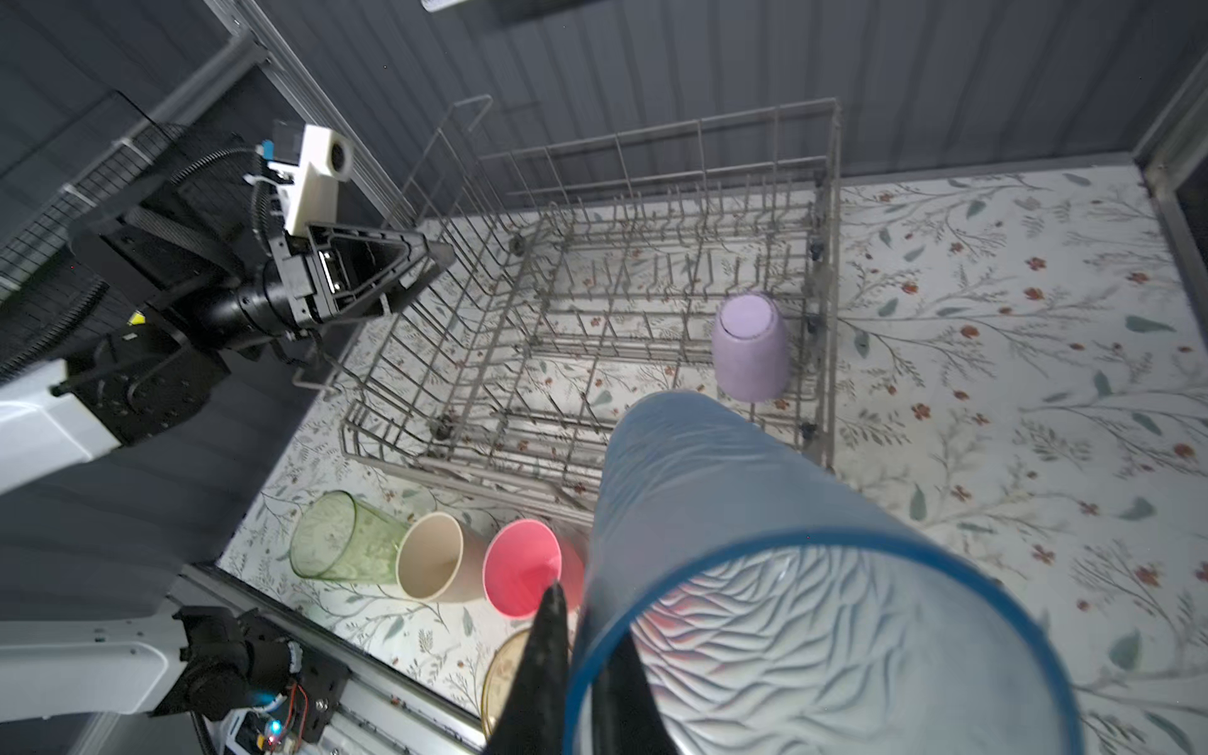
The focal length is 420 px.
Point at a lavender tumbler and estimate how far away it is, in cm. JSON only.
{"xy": [749, 326], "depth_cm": 37.3}
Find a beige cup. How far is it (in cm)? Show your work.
Location: (438, 567)
Edge pixels: (398, 553), (483, 560)
Size in pixels = √((483 − 398)² + (560 − 553)²) = 85 px
Actual size ≈ 9.1 cm
Distance = focal length × actual size ÷ size in pixels = 420 × 9.1 ÷ 85 = 45.0 cm
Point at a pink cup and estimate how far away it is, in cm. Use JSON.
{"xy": [530, 559], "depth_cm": 45.0}
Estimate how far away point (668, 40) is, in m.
0.551
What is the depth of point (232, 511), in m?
0.738
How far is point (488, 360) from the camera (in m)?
0.655
